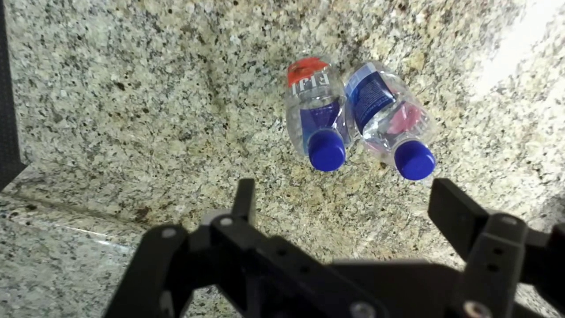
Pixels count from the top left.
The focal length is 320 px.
### If I add a logo on one half, which half keeps it off the blue cap at (415, 160), right or left?
Left

### If the camera panned left, would the blue cap at (415, 160)'s distance from the centre of the view grow?
Yes

### To centre the bottle at (395, 123) in a zoomed-in view, which direction should the image itself be dragged, right or left?
Left

